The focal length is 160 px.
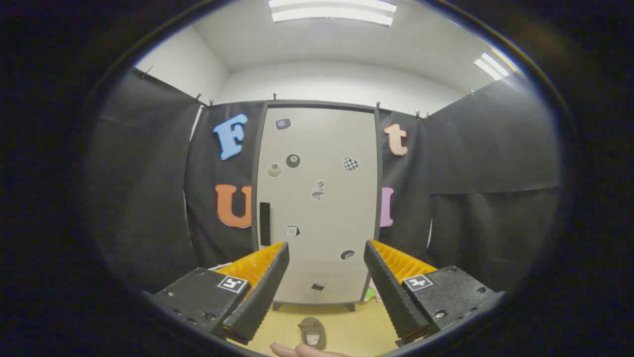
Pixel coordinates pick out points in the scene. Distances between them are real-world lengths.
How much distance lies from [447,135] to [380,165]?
0.792 metres

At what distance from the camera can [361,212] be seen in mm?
454

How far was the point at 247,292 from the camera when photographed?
0.065m

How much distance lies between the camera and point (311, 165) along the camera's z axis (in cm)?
45.4

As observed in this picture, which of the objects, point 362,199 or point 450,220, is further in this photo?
point 450,220

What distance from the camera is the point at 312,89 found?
1.270 meters

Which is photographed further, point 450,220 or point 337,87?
point 337,87

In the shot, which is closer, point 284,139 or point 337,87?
point 284,139

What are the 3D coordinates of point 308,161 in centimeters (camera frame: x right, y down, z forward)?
(-3.7, -7.5, 45.4)

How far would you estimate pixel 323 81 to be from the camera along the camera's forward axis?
1283 mm

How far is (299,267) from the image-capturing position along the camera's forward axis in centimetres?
44.1

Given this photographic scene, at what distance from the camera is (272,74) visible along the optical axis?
1.315m

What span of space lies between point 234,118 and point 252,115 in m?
0.155

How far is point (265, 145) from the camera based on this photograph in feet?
1.489

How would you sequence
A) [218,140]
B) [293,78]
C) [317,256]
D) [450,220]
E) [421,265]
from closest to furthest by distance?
[421,265], [317,256], [450,220], [218,140], [293,78]

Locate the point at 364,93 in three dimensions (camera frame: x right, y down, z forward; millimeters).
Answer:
(408, -980, 1262)

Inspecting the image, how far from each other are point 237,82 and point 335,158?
1.872 metres

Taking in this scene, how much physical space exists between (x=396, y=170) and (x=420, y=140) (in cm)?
36.3

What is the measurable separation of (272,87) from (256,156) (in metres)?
1.357

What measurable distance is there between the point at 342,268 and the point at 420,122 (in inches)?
51.26

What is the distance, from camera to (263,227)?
426 mm

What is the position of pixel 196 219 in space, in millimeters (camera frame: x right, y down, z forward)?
(-928, 297, 917)

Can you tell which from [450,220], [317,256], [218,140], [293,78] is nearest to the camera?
[317,256]
